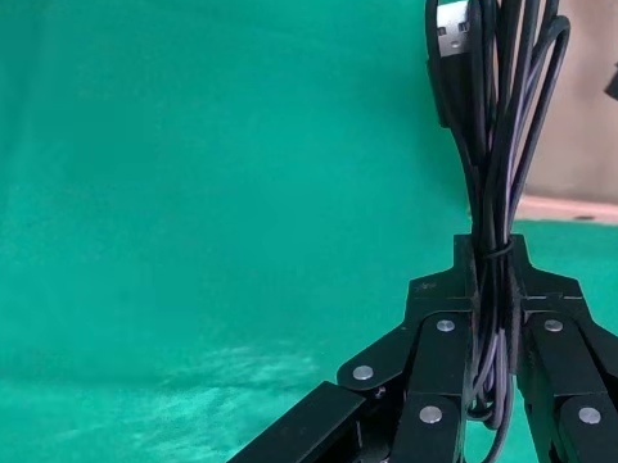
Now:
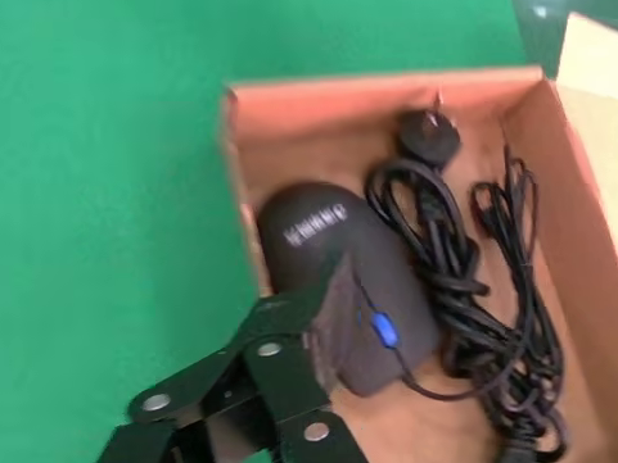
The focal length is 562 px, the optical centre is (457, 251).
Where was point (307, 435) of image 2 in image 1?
on the gripper
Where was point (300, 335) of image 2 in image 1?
on the gripper
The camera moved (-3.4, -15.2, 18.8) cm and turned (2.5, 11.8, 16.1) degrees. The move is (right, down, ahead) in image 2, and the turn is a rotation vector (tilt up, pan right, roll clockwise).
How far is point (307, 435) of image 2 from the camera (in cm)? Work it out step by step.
Same point in image 1: it moves with the camera, so can't triangulate
Depth by eye ≈ 8.7 cm
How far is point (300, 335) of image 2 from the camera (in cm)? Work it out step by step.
Same point in image 1: it moves with the camera, so can't triangulate
Depth by eye ≈ 11.3 cm
